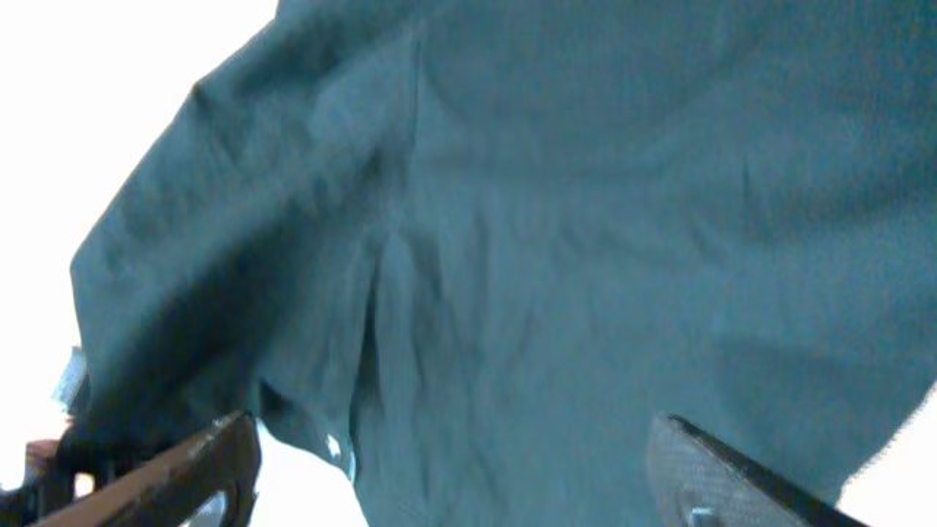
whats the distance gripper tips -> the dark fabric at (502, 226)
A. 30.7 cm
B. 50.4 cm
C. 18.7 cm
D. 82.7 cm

C.

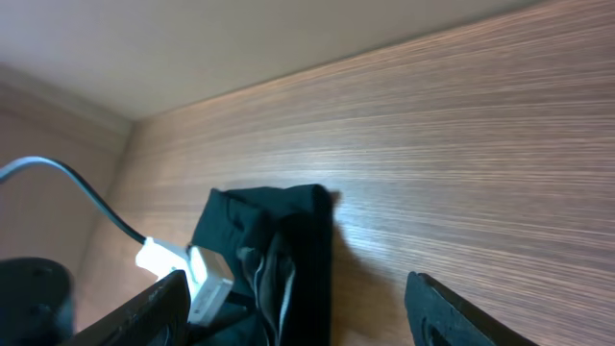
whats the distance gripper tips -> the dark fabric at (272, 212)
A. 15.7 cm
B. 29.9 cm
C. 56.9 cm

B.

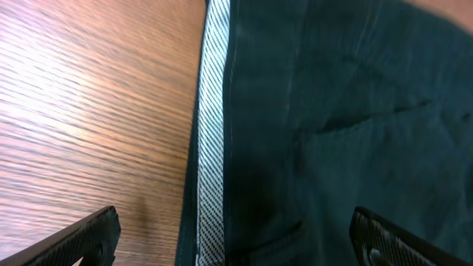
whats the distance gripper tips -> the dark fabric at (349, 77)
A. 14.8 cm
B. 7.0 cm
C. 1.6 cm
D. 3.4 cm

A.

